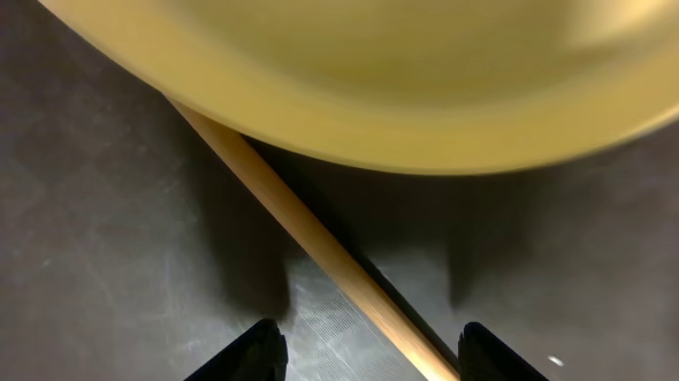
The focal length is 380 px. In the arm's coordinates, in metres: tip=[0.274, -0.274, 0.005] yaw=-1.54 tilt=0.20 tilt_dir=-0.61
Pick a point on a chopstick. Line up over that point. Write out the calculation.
Chopstick: at (334, 264)
Where the gripper would land: (363, 316)
Gap right in the image: about -0.008 m
Gap up in the image: about 0.016 m
Image right, in the arm's axes = (cos(yaw), sin(yaw)) = (cos(-1.54), sin(-1.54)) = (0.031, -1.000)
Image up, in the arm's axes = (-sin(yaw), cos(yaw)) = (1.000, 0.031)
Move = gap right * image right + gap up * image up = -0.008 * (0.031, -1.000) + 0.016 * (1.000, 0.031) = (0.016, 0.008) m
Target = tip + move = (0.274, -0.274) + (0.016, 0.008) = (0.290, -0.266) m
Distance to move = sqrt(0.016^2 + 0.008^2) = 0.018 m
Lined up before the move (within 0.02 m)? 0.018 < 0.02, so yes
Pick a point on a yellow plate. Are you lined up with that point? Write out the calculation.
Yellow plate: at (437, 70)
Where the gripper would land: (363, 316)
Gap right in the image: about 0.017 m
Gap up in the image: about 0.066 m
Image right, in the arm's axes = (cos(yaw), sin(yaw)) = (cos(-1.54), sin(-1.54)) = (0.031, -1.000)
Image up, in the arm's axes = (-sin(yaw), cos(yaw)) = (1.000, 0.031)
Move = gap right * image right + gap up * image up = 0.017 * (0.031, -1.000) + 0.066 * (1.000, 0.031) = (0.067, -0.015) m
Target = tip + move = (0.274, -0.274) + (0.067, -0.015) = (0.341, -0.289) m
Distance to move = sqrt(0.067^2 + (-0.015)^2) = 0.069 m
Lined up (within 0.02 m)? 0.069 >= 0.02, so no
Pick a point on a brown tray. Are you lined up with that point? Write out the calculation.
Brown tray: at (115, 230)
Where the gripper would land: (363, 316)
Gap right in the image: about -0.062 m
Gap up in the image: about 0.027 m
Image right, in the arm's axes = (cos(yaw), sin(yaw)) = (cos(-1.54), sin(-1.54)) = (0.031, -1.000)
Image up, in the arm's axes = (-sin(yaw), cos(yaw)) = (1.000, 0.031)
Move = gap right * image right + gap up * image up = -0.062 * (0.031, -1.000) + 0.027 * (1.000, 0.031) = (0.025, 0.063) m
Target = tip + move = (0.274, -0.274) + (0.025, 0.063) = (0.299, -0.211) m
Distance to move = sqrt(0.025^2 + 0.063^2) = 0.068 m
Lined up (within 0.02 m)? 0.068 >= 0.02, so no
